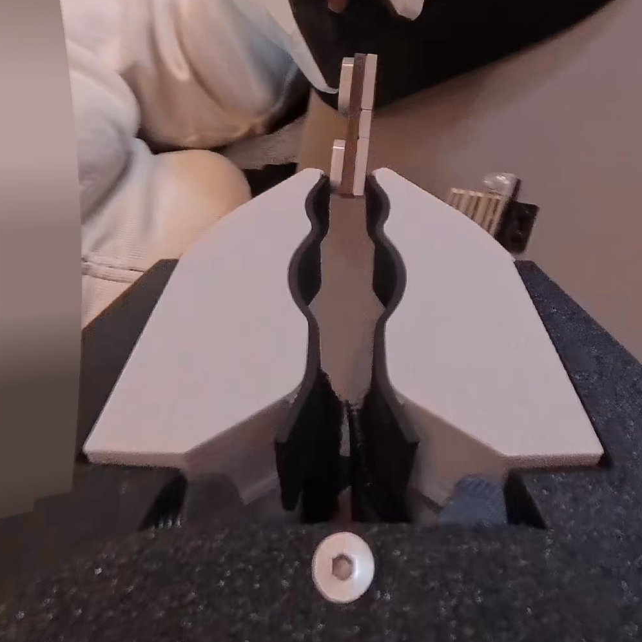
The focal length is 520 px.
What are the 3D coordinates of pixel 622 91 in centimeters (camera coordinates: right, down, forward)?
(10.0, -7.6, 15.4)

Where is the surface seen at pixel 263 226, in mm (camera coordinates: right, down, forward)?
(-12, -20, 103)

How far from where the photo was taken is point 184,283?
91 millimetres

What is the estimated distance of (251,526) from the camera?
2.35 inches

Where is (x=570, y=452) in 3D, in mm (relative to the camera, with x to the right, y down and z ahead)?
(31, 15, 68)

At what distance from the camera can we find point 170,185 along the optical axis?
0.36 meters

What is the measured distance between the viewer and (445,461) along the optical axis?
73 millimetres

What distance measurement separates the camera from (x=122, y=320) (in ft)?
0.28

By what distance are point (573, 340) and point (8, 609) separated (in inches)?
2.95

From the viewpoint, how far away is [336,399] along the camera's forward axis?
22.5cm

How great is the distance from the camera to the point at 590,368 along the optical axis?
77 millimetres

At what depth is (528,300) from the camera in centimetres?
8.7

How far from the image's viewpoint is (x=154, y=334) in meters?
0.08
